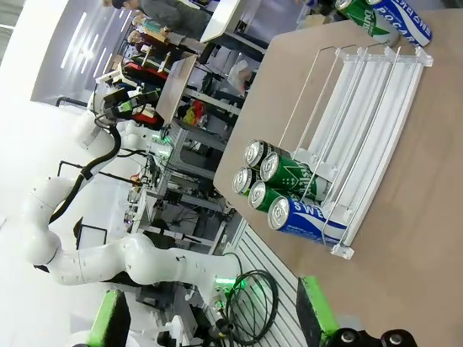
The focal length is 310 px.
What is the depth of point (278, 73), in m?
0.873
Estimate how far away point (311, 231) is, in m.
0.455
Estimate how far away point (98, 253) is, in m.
0.881
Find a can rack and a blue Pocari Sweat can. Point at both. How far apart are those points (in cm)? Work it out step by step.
Can rack: at (351, 149), depth: about 52.5 cm
Blue Pocari Sweat can: at (290, 216), depth: about 43.4 cm
Difference across the image: about 18.4 cm
Depth difference = 52.5 - 43.4 = 9.1 cm
Straight-line distance = sqrt(difference across the image^2 + depth difference^2) = sqrt(18.4^2 + 9.1^2) = 20.5 cm
